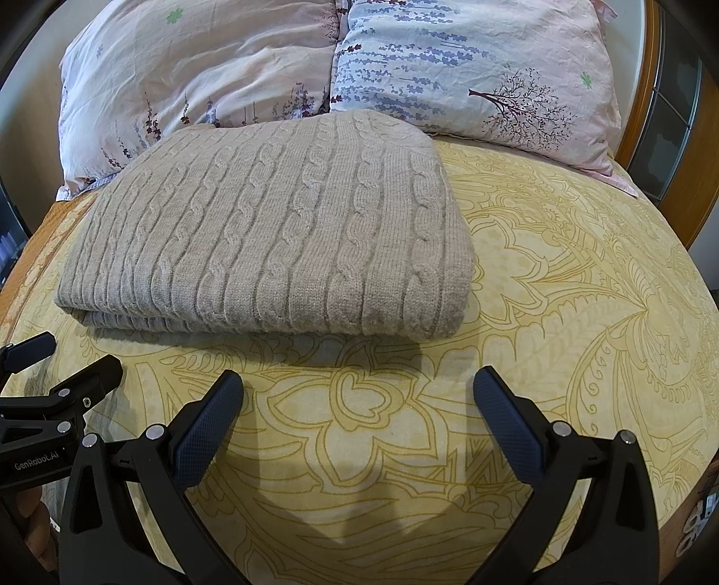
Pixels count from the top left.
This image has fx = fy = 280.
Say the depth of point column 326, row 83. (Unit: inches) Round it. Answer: 10
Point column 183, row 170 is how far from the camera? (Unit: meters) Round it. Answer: 0.13
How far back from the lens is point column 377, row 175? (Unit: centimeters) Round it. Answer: 13
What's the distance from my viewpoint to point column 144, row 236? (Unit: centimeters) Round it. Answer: 11
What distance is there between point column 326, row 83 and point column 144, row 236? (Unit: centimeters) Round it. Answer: 28
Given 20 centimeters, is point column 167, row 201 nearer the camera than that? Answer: yep
